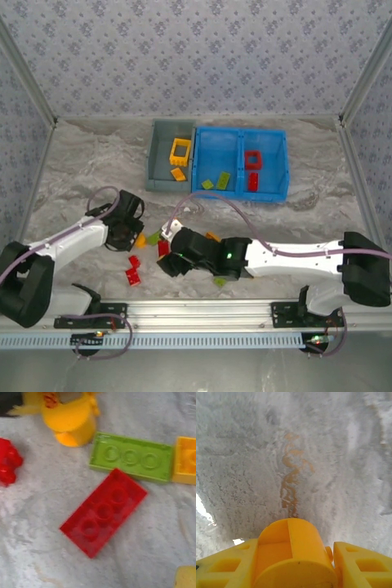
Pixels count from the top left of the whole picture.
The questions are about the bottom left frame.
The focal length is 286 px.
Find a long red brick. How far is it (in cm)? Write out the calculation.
Location: (104, 513)
Opposite edges: (76, 543), (133, 480)
Apparent span = sqrt((133 - 76)^2 + (543 - 480)^2) = 85 px
Actual span: about 6.3 cm
Depth = focal length * actual span / apparent span = 286 * 6.3 / 85 = 21.2 cm
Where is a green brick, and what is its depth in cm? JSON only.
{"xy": [132, 456], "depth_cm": 23.4}
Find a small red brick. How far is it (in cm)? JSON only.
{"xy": [1, 460], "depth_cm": 21.8}
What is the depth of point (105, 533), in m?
0.209
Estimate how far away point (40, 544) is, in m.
0.224
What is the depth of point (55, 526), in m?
0.228
